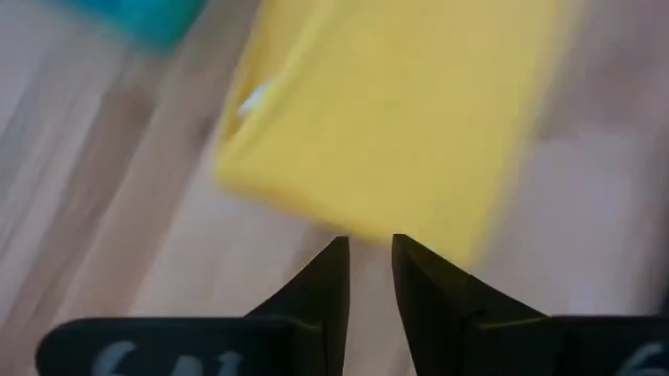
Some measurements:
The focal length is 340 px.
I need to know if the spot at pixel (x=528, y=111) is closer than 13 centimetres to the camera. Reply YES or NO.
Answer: NO
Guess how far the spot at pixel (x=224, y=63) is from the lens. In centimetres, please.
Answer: around 23.6 centimetres
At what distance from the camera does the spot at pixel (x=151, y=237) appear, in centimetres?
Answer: around 23.0 centimetres
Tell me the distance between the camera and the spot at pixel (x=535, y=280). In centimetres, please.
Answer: around 23.1 centimetres
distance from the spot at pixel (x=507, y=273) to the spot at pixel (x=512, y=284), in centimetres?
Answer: around 0.9 centimetres
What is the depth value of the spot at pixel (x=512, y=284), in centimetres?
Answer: around 23.0 centimetres
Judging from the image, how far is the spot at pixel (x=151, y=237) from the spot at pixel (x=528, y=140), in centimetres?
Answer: around 26.9 centimetres
